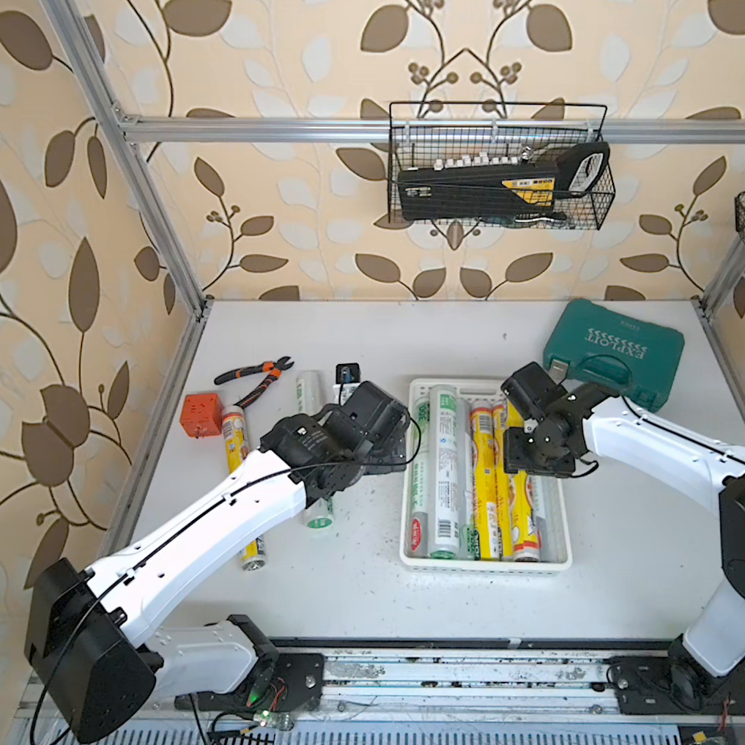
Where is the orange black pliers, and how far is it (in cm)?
(274, 368), 109.5 cm
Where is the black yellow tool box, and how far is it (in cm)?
(532, 181), 82.3 cm
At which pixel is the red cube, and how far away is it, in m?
(201, 414), 0.982 m
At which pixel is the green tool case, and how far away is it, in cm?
(590, 343), 109.1 cm
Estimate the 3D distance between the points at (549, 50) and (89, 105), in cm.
75.4
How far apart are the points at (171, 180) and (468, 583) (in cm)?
89.8
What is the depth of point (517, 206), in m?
0.873
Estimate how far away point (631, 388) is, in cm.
101.6
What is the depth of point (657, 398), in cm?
100.9
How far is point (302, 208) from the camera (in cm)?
107.2
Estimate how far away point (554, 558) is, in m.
0.836
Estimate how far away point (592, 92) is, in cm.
89.9
